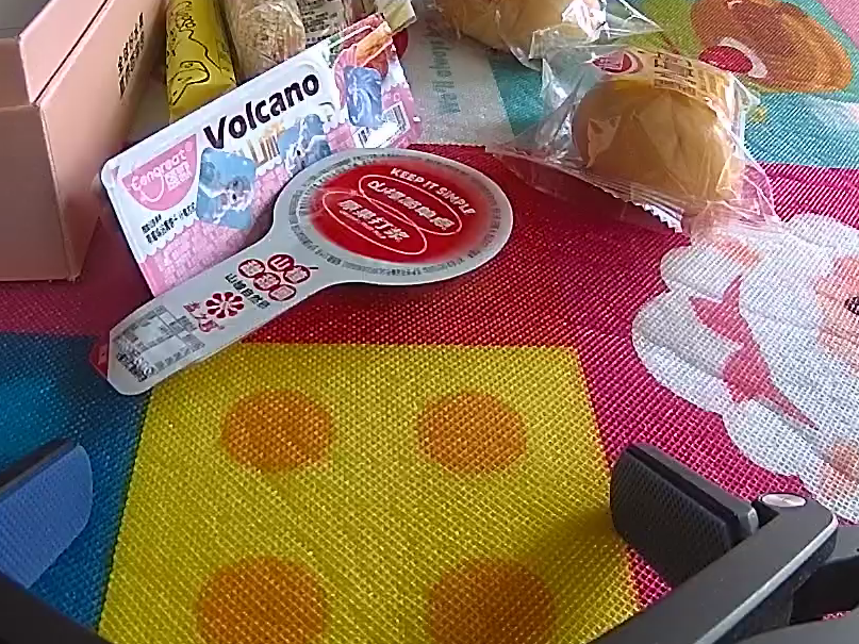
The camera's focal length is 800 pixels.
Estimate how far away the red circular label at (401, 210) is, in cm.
21.1
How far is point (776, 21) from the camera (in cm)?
35.1
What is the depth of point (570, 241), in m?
0.221
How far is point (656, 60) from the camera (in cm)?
23.1
